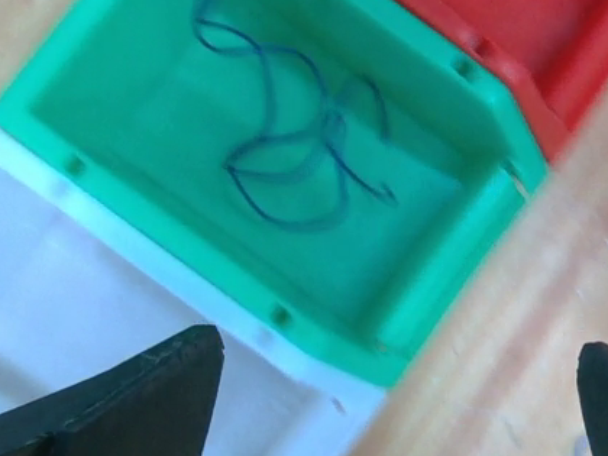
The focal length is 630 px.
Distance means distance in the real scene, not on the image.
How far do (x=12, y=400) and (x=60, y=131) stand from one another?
138 millimetres

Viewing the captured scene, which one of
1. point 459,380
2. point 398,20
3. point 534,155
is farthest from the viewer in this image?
point 459,380

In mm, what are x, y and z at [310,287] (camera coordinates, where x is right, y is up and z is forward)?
(4, -28, 298)

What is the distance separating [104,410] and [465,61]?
179 mm

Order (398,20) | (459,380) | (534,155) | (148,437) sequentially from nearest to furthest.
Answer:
(148,437)
(398,20)
(534,155)
(459,380)

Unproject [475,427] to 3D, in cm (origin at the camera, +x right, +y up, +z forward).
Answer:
(8.4, -9.8, 29.4)

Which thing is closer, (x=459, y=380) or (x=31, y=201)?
(x=31, y=201)

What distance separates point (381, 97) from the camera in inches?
11.66

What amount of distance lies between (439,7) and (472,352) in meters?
0.160

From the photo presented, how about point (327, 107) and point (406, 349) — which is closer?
point (406, 349)

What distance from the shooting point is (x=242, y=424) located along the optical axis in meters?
0.301

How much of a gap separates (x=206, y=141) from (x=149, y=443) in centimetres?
21.1

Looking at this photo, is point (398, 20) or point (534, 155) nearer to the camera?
point (398, 20)

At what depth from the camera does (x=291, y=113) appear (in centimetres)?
30.4

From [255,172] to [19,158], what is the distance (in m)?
0.103

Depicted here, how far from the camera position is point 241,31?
0.304m

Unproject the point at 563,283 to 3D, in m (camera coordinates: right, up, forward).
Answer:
(0.129, -0.027, 0.294)

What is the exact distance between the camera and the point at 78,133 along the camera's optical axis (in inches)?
10.03

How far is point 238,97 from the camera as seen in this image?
1.006 feet

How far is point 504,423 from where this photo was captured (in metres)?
0.293

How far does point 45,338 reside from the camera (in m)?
0.310

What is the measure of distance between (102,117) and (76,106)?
0.68 inches

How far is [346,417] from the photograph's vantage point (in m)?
0.261
